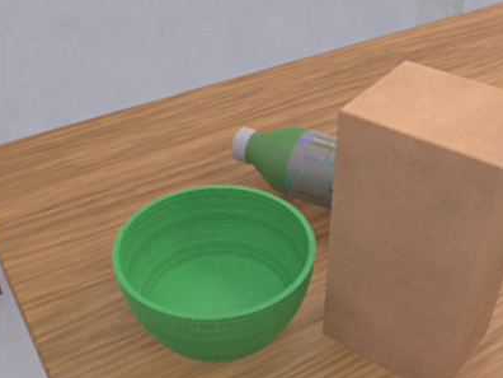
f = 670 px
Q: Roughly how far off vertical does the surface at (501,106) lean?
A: around 90 degrees
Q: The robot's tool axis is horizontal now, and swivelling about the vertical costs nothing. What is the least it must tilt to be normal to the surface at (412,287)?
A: around 0 degrees
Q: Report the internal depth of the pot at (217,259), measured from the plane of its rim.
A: around 0.054 meters
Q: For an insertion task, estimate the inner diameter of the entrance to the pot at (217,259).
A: around 0.125 meters
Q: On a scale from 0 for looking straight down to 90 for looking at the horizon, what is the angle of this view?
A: around 54 degrees
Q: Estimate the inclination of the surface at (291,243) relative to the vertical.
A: around 12 degrees
